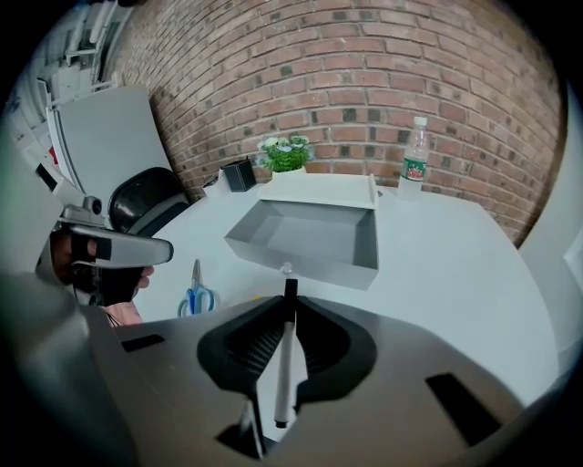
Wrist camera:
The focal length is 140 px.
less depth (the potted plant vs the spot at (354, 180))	the spot at (354, 180)
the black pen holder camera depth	0.494 meters
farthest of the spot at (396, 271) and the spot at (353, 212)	the spot at (353, 212)
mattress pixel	not visible
